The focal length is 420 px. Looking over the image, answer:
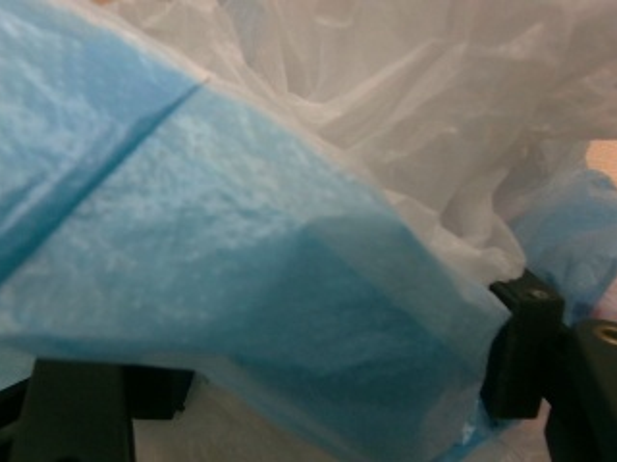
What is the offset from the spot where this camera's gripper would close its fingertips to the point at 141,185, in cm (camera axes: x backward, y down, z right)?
(5.4, -1.3, -2.6)

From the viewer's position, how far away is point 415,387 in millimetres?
73

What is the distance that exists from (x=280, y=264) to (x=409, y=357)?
0.028 m

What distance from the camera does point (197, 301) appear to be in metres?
0.060

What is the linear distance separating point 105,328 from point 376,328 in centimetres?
4.1

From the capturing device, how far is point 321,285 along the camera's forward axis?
6.4 cm

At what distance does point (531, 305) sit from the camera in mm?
74

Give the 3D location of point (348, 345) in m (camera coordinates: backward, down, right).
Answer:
(-0.067, 0.018, 0.006)

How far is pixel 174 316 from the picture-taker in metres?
0.059

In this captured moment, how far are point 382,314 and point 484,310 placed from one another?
2.0cm

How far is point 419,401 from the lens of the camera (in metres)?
0.074

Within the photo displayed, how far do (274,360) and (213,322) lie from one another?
0.46 inches

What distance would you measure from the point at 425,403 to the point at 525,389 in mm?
18

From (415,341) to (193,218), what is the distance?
4.1 cm

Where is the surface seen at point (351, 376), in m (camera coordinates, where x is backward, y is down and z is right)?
(-0.069, 0.024, 0.007)

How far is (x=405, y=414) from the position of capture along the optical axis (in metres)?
0.075

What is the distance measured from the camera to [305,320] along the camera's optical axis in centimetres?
6.5

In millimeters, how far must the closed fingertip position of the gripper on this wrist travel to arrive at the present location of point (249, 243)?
53

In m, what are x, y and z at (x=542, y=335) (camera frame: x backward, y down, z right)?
(-0.075, 0.018, 0.040)

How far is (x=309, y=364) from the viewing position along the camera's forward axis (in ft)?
0.217
